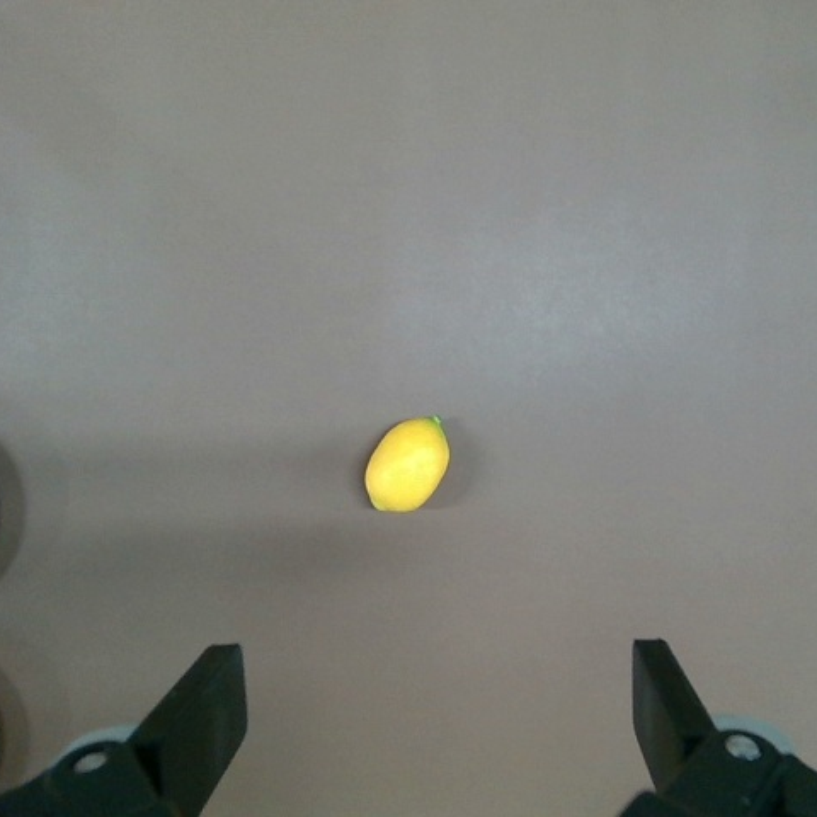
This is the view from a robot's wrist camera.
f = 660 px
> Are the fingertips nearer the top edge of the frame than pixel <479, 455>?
no
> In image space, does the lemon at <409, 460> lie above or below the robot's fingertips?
above
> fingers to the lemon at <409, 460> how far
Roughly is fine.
15 inches
